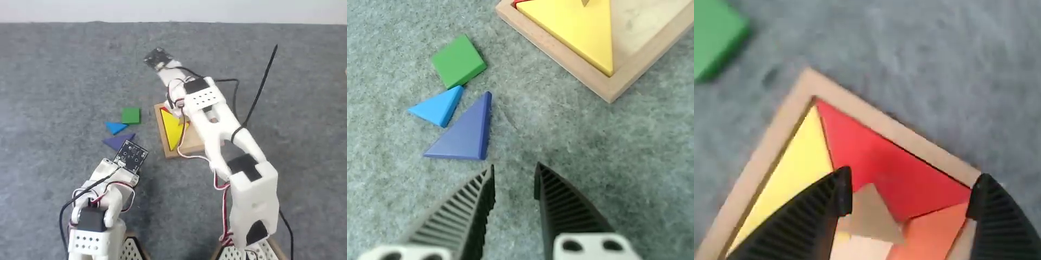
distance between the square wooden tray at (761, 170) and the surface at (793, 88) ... 4.2 centimetres
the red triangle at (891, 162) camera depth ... 15.6 centimetres
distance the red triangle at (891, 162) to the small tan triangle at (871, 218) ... 3.0 centimetres
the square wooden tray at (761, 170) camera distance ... 15.0 centimetres
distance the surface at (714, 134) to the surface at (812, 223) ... 8.8 centimetres
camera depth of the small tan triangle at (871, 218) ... 15.7 centimetres
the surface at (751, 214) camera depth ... 15.3 centimetres
